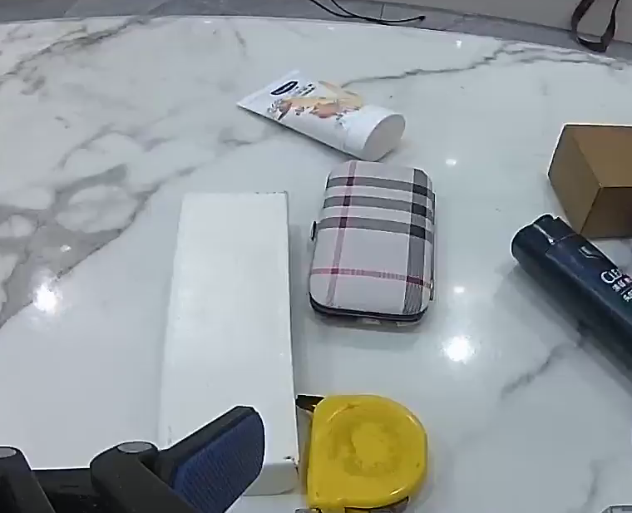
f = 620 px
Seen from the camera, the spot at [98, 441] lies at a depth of 0.27 m.
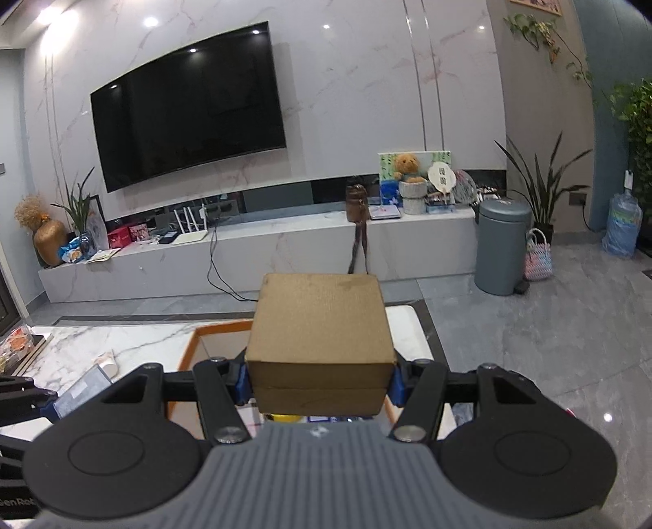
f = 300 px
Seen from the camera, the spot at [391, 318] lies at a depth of 0.54 m.
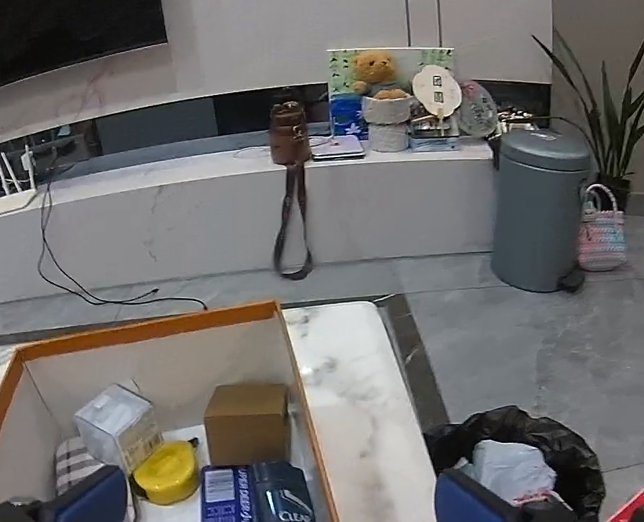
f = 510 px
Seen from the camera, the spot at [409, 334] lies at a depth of 1.19 m.
